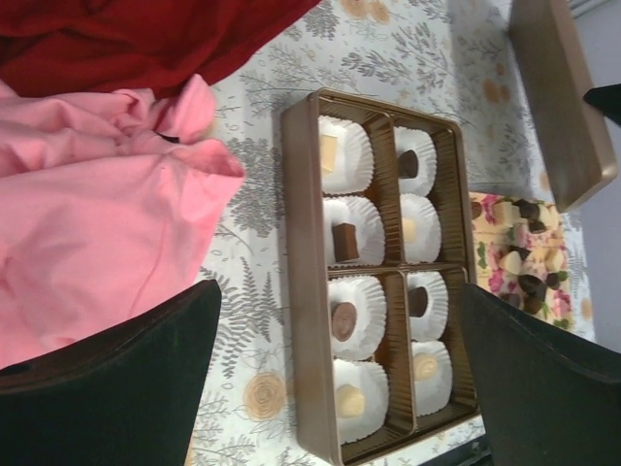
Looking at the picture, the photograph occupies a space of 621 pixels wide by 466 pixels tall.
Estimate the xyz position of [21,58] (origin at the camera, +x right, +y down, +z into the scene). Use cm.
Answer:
(-17.6, -10.7, 27.1)

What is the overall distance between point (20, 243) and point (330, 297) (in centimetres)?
24.6

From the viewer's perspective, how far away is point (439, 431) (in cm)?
38.4

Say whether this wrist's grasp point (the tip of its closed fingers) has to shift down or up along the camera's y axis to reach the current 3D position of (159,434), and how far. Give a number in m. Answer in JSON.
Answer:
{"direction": "down", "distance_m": 0.029}

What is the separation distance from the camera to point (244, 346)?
0.355 meters

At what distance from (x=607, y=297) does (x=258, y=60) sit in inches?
29.59

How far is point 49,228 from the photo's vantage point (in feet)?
0.740

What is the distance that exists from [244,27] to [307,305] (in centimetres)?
23.5

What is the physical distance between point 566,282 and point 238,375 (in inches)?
22.23

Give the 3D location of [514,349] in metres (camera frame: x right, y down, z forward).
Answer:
(0.049, 0.028, 0.095)

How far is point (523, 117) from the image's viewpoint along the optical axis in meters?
0.645

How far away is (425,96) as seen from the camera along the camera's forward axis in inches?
20.46

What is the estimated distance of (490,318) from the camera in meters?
0.113

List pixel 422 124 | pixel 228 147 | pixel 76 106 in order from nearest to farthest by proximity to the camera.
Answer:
pixel 76 106
pixel 228 147
pixel 422 124

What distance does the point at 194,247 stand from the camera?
0.307m

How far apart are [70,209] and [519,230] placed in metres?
0.566

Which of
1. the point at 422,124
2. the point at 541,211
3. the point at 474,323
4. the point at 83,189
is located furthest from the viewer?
the point at 541,211

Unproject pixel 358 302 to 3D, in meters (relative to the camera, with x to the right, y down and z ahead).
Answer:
(0.048, 0.068, 0.405)

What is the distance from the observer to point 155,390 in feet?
0.333

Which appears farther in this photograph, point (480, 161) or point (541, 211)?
point (541, 211)

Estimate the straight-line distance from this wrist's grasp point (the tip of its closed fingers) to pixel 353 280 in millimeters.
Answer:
261

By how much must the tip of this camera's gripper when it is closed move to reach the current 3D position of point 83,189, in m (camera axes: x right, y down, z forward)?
(-0.128, -0.043, 0.079)

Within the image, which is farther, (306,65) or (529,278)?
(529,278)

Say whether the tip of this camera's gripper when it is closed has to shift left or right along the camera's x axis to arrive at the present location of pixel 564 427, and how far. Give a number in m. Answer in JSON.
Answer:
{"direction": "right", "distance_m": 0.037}

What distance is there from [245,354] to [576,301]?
0.600 meters

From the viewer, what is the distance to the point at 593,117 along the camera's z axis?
408 millimetres

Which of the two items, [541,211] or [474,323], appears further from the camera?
[541,211]
